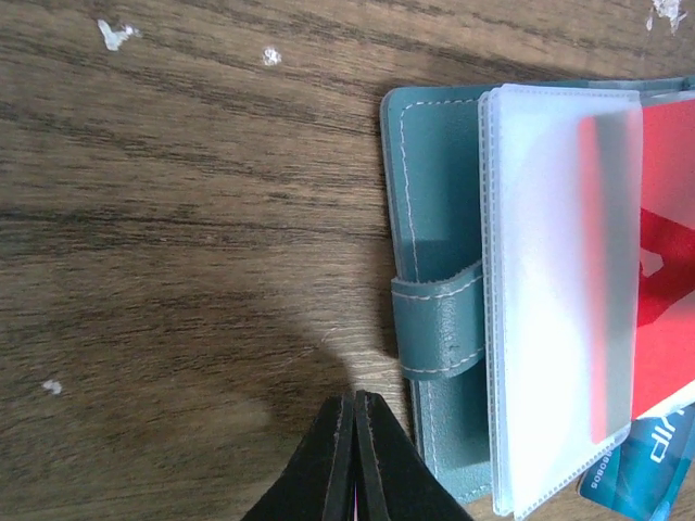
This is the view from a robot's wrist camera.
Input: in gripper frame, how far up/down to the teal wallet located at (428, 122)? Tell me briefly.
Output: The gripper should go 61 millimetres up.
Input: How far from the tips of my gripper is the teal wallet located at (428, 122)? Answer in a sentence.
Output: Measured at the fingertips, my distance to the teal wallet located at (428, 122) is 67 millimetres.
